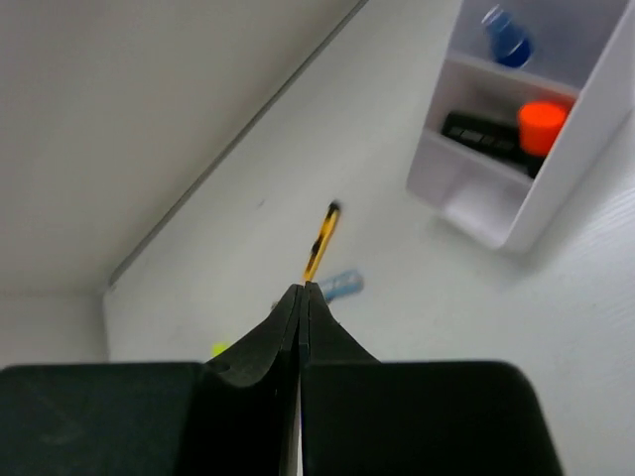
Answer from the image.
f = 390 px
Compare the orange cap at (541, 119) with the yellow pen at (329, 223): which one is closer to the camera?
The orange cap
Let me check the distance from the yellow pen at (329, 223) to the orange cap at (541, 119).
Roughly 25.8 cm
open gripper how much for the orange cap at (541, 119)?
Roughly 2.4 cm
